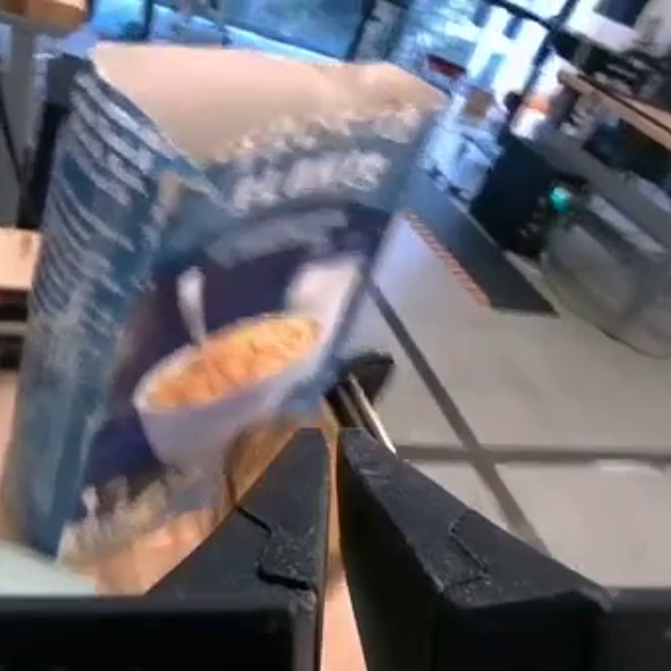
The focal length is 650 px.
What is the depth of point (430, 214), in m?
3.307
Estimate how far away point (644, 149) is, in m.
3.037
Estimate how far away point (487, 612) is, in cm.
5.1
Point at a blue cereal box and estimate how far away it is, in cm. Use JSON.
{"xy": [238, 151], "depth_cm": 23.9}
